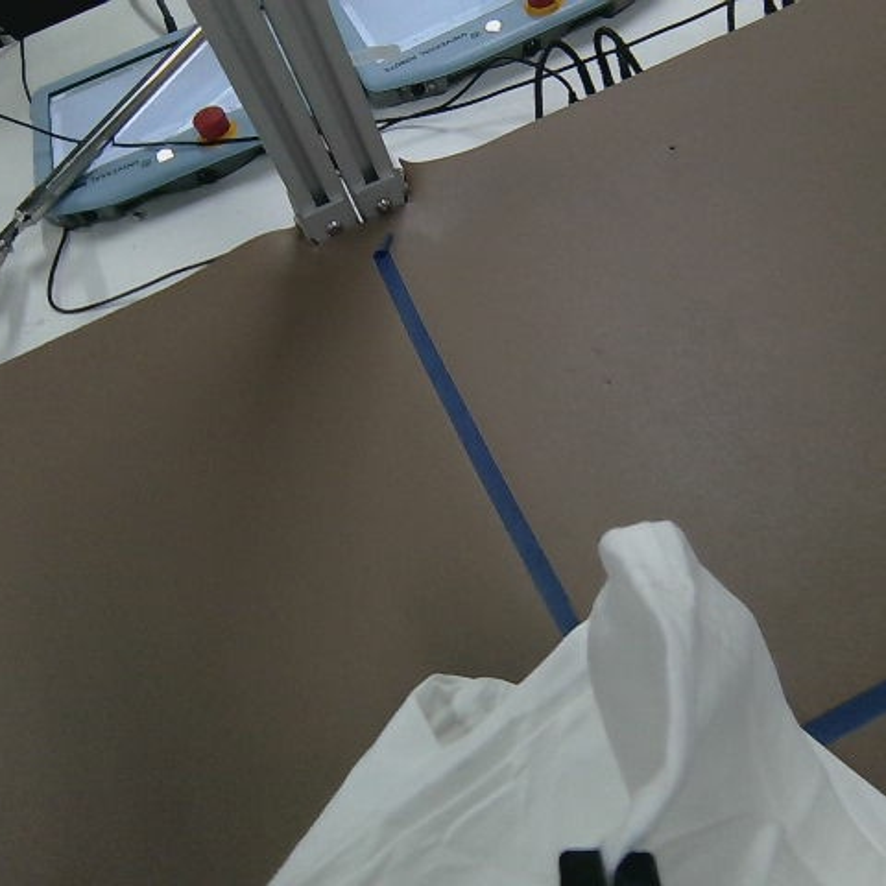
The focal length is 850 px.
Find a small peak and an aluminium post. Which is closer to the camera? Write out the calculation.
Small peak: pixel (670, 611), depth ≈ 19.4 cm
Aluminium post: pixel (301, 130), depth ≈ 46.5 cm
Comparison: 19.4 < 46.5
Closer: small peak
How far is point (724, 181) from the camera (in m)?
0.488
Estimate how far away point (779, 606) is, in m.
0.342
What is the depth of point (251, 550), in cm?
41.0
